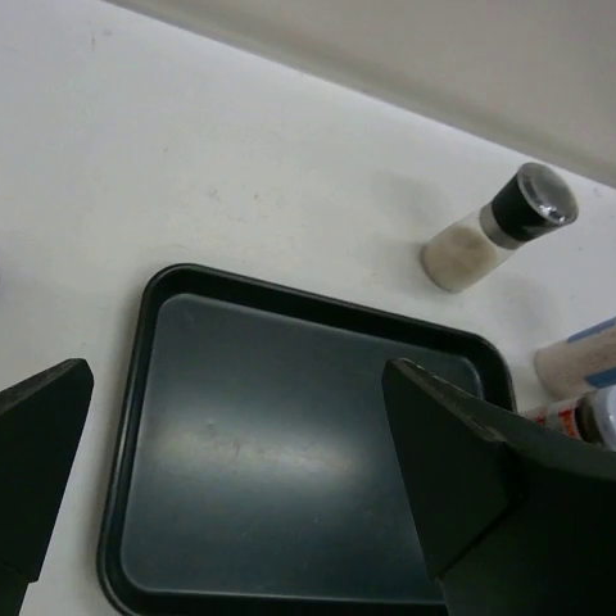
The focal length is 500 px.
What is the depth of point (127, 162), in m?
0.43
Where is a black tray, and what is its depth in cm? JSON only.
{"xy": [256, 501], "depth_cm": 35.2}
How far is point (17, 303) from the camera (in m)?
0.35
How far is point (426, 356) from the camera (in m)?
0.46
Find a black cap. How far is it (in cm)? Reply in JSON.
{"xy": [535, 204], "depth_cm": 40.1}
